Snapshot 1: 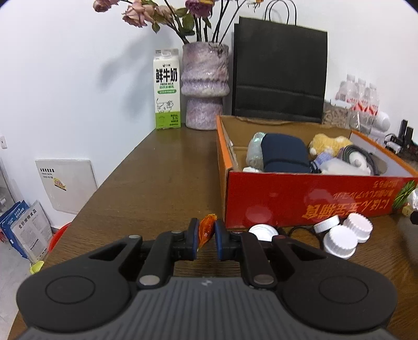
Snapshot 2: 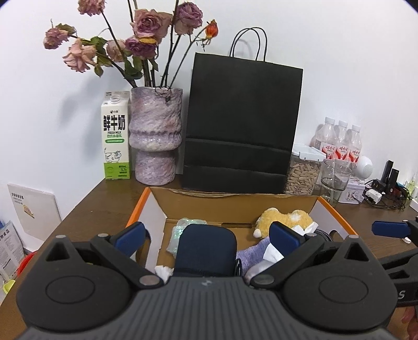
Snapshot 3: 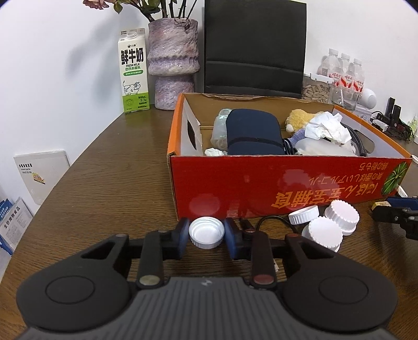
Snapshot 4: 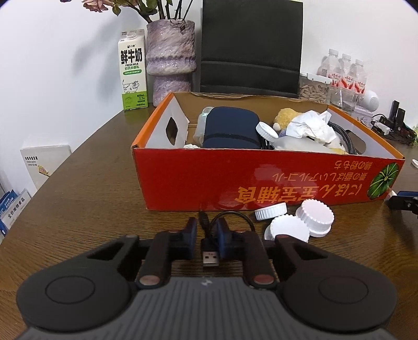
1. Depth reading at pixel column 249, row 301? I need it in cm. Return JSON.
{"result_cm": 4.8}
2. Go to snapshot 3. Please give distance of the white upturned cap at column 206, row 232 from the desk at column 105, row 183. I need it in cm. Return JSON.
{"result_cm": 16.0}
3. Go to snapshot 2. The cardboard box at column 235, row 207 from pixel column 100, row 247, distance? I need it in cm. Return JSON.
{"result_cm": 28.2}
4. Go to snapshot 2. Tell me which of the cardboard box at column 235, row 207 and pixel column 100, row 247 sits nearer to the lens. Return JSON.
{"result": "pixel column 100, row 247"}
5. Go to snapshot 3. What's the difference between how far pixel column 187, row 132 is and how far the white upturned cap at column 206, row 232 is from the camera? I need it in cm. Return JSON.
{"result_cm": 8.1}
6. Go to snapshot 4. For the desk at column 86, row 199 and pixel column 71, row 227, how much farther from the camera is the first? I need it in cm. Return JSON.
{"result_cm": 3.7}
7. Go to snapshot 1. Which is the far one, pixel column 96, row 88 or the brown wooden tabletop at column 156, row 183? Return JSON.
{"result": "pixel column 96, row 88"}
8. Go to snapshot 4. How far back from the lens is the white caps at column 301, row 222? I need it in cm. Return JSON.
{"result_cm": 15.6}
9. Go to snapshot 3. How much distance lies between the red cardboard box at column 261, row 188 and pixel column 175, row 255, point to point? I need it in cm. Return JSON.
{"result_cm": 9.1}
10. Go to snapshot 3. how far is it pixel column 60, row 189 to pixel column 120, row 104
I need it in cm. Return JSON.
{"result_cm": 43.8}
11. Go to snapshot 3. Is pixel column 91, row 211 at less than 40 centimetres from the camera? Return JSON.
{"result": true}
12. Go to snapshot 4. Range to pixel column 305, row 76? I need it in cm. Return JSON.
{"result_cm": 41.8}
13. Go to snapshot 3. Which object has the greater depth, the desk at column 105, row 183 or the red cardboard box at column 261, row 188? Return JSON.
{"result": "desk"}
